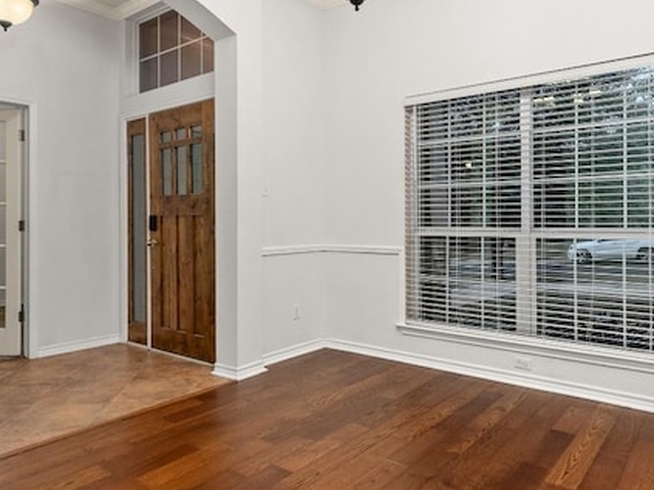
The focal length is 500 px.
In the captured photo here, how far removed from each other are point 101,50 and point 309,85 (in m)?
2.08

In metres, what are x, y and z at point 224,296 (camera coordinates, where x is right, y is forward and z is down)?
(-0.77, 3.80, 0.38)

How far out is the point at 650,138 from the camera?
9.48 feet

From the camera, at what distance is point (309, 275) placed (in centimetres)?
443

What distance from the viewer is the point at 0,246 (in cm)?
442

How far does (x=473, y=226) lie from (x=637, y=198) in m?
1.09

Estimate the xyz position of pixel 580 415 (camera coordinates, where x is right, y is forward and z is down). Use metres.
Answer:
(1.50, 2.91, 1.00)

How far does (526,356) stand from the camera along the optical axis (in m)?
3.44

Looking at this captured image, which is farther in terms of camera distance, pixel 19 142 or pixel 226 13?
pixel 19 142

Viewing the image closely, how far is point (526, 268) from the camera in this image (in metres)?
3.44

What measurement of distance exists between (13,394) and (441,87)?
3.74 metres

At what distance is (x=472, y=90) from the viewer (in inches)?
142

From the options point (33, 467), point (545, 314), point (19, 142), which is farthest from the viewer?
point (19, 142)

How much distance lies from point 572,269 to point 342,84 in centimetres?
247

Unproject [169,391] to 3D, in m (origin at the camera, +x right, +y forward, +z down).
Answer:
(-1.09, 3.50, 1.01)

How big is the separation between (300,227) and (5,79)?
273 cm

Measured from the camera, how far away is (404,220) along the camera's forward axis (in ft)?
13.3

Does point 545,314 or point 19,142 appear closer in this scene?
point 545,314

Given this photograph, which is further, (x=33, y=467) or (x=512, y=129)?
(x=512, y=129)

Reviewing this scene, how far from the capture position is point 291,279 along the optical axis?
4275 mm

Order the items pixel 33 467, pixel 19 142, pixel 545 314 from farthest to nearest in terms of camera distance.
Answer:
1. pixel 19 142
2. pixel 545 314
3. pixel 33 467

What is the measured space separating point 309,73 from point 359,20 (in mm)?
618

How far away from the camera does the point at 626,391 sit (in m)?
3.03
